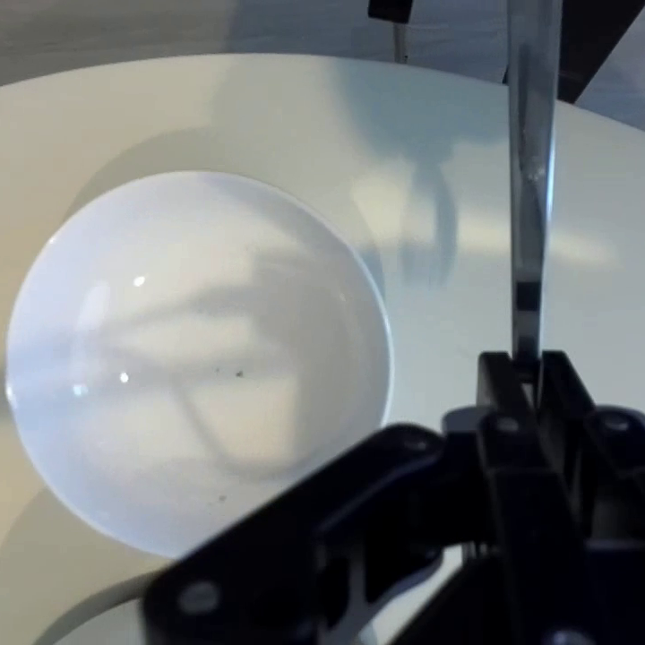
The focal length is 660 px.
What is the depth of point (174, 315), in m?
0.34
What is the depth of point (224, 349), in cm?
34.3
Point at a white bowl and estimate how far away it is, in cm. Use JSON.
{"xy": [200, 359], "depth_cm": 34.3}
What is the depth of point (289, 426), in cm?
34.3
